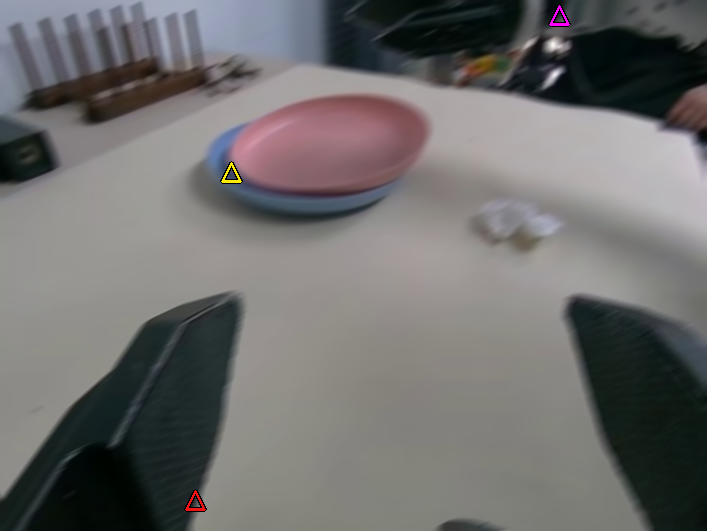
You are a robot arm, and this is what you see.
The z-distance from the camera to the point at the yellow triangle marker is 44 cm.
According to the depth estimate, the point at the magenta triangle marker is 32 cm from the camera.
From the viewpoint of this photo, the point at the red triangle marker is 8 cm away.
